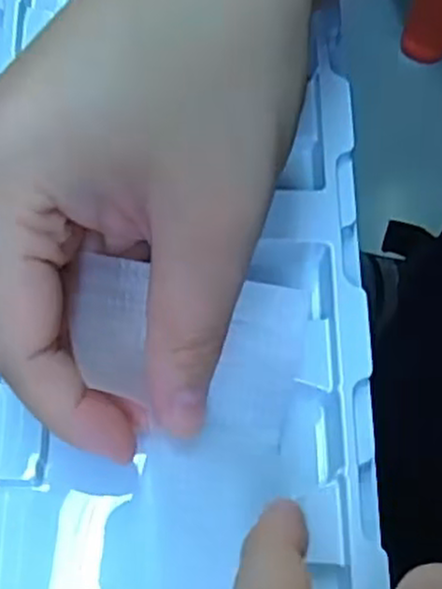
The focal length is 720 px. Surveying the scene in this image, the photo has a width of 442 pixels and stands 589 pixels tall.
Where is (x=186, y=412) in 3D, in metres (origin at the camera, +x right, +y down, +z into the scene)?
(-0.009, 0.031, 0.182)

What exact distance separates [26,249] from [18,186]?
13 mm

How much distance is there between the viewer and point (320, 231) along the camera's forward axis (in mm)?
227

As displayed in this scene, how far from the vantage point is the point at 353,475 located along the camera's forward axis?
195mm

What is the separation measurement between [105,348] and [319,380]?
64 mm

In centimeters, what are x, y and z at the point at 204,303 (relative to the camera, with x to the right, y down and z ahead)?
(-0.4, 0.3, 16.9)

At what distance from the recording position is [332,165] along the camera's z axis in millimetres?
241

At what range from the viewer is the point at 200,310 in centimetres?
17.0

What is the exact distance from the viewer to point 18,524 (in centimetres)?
18.7

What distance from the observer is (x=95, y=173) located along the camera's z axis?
0.505 feet

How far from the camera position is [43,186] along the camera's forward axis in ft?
0.495

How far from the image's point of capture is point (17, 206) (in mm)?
150

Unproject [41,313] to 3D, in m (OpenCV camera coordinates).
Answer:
(-0.040, 0.005, 0.158)

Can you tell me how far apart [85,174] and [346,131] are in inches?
4.53

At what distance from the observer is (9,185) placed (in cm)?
14.9

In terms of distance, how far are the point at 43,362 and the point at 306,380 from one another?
0.080m
